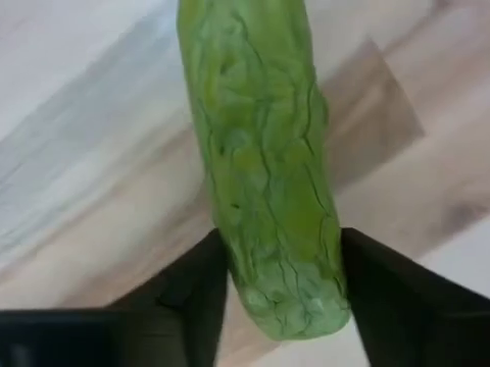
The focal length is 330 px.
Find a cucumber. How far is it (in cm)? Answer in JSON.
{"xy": [256, 98], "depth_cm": 8.4}
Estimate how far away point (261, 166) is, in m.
0.088
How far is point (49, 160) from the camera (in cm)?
11.6
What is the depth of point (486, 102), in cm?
11.6
